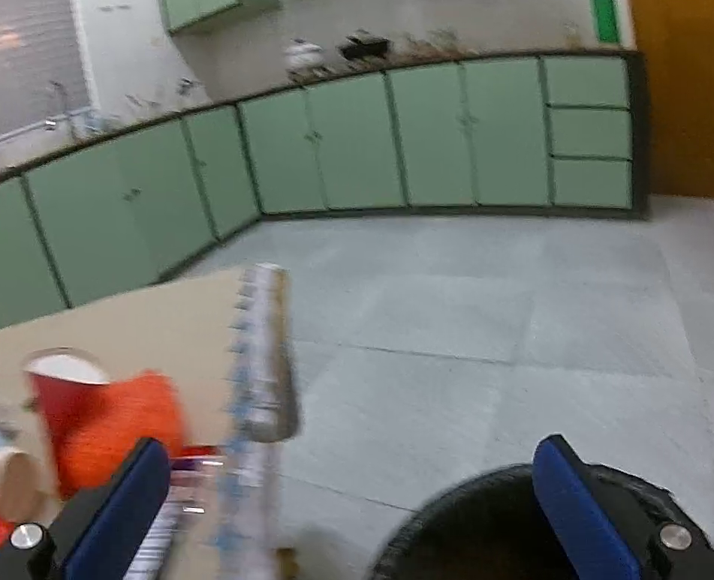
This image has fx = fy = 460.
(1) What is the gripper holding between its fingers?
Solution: Nothing
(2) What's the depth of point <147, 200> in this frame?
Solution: approx. 1.96 meters
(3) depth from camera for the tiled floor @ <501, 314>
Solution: approx. 1.31 meters
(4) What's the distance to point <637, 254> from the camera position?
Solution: approx. 1.49 meters
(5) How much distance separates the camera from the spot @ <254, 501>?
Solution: approx. 0.21 meters
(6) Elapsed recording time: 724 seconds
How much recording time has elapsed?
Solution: The elapsed recording time is 724 seconds.
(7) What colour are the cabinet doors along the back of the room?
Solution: Light green
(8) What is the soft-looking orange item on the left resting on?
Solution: The table
